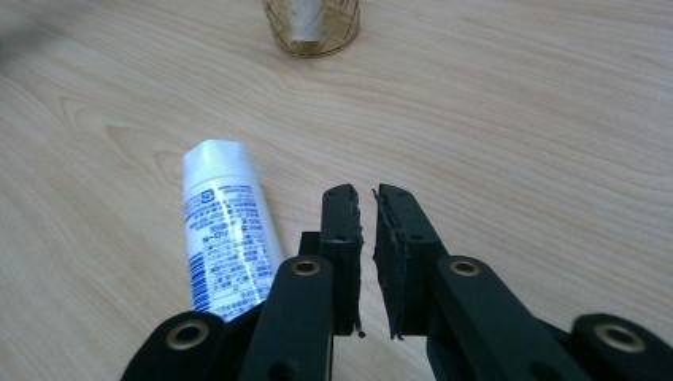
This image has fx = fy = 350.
Pick the nearer of the tube at (223, 230) and the cup at (311, 27).
(a) the tube
(b) the cup
(a)

In this picture, how far from the camera is the point at (62, 200)?
(a) 4.6 inches
(b) 8.6 inches
(c) 16.1 inches
(b)

Compared with the point at (76, 124), is the point at (530, 103) farther from the camera?
(a) No
(b) Yes
(a)

Give me the range from the camera to the point at (343, 70).
(a) 10.0 inches
(b) 33.0 inches
(c) 59.9 inches
(d) 18.2 inches
(a)

